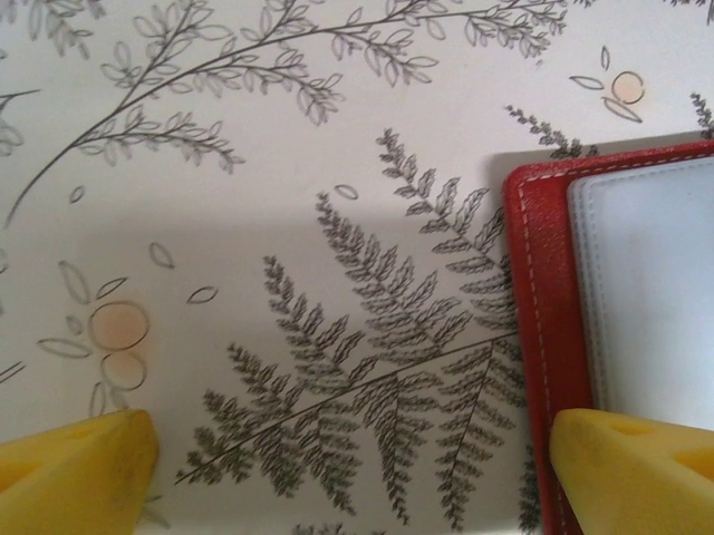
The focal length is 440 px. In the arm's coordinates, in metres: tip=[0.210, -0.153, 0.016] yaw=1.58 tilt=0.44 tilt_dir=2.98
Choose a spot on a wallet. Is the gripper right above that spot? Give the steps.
Wallet: pixel (620, 344)
Spot straight below the gripper: (367, 418)
Offset right in the picture ~ 0.055 m
Offset up in the picture ~ 0.016 m
Picture right, in the arm's axes = (cos(yaw), sin(yaw)) = (cos(1.58), sin(1.58)) = (-0.009, 1.000)
Picture up, in the arm's axes = (-sin(yaw), cos(yaw)) = (-1.000, -0.009)
Move = offset right * picture right + offset up * picture up = 0.055 * (-0.009, 1.000) + 0.016 * (-1.000, -0.009) = (-0.016, 0.055) m
Target = tip + move = (0.210, -0.153) + (-0.016, 0.055) = (0.194, -0.098) m
Length of the move = sqrt((-0.016)**2 + 0.055**2) = 0.057 m
Lined up (within 0.02 m)? 0.057 >= 0.02, so no
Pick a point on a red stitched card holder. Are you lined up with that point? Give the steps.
Red stitched card holder: pixel (547, 294)
Spot straight below the gripper: (367, 418)
Offset right in the picture ~ 0.040 m
Offset up in the picture ~ 0.028 m
Picture right, in the arm's axes = (cos(yaw), sin(yaw)) = (cos(1.58), sin(1.58)) = (-0.009, 1.000)
Picture up, in the arm's axes = (-sin(yaw), cos(yaw)) = (-1.000, -0.009)
Move = offset right * picture right + offset up * picture up = 0.040 * (-0.009, 1.000) + 0.028 * (-1.000, -0.009) = (-0.028, 0.040) m
Target = tip + move = (0.210, -0.153) + (-0.028, 0.040) = (0.182, -0.113) m
Length of the move = sqrt((-0.028)**2 + 0.040**2) = 0.049 m
Lined up (within 0.02 m)? 0.049 >= 0.02, so no
